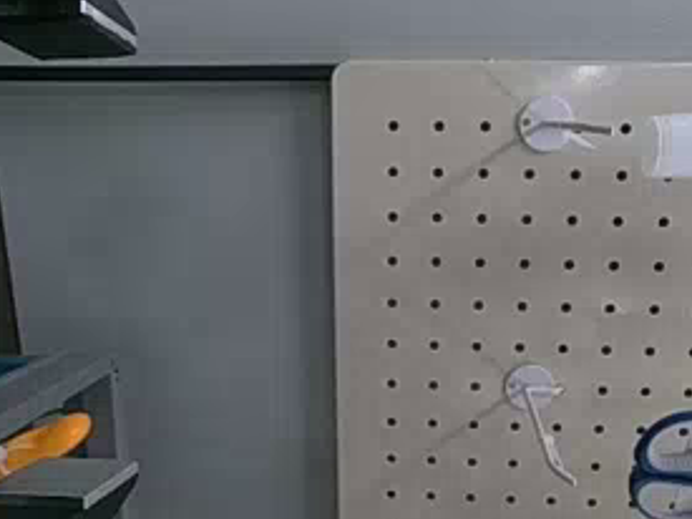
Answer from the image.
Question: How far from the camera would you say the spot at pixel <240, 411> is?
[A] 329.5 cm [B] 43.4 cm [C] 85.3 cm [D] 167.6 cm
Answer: [B] 43.4 cm

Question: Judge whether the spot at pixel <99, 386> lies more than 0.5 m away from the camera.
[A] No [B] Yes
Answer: [A] No

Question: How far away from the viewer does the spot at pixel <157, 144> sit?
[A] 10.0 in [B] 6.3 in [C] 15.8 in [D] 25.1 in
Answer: [C] 15.8 in

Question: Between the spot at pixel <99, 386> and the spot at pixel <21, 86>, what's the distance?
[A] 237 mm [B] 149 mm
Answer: [A] 237 mm

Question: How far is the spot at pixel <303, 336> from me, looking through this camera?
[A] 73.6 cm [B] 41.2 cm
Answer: [B] 41.2 cm

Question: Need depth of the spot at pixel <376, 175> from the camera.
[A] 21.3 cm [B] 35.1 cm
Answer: [B] 35.1 cm

